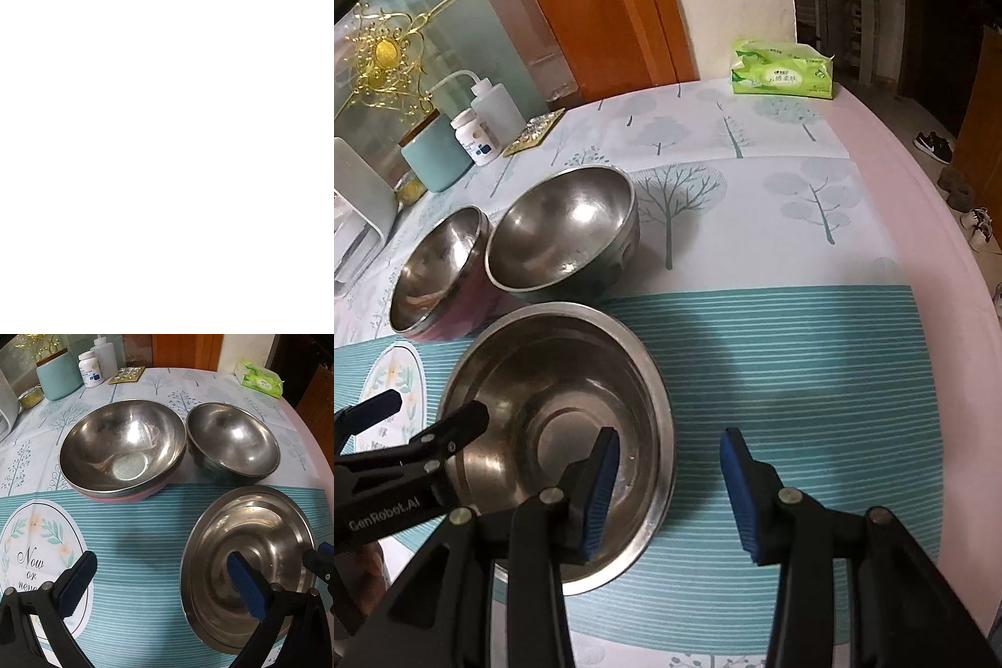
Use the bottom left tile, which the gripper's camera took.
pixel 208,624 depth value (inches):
3.6
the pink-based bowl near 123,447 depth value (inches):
6.2
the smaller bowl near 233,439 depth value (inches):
6.5
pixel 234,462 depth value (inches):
6.3
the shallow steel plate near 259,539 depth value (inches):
5.7
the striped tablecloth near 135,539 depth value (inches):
6.1
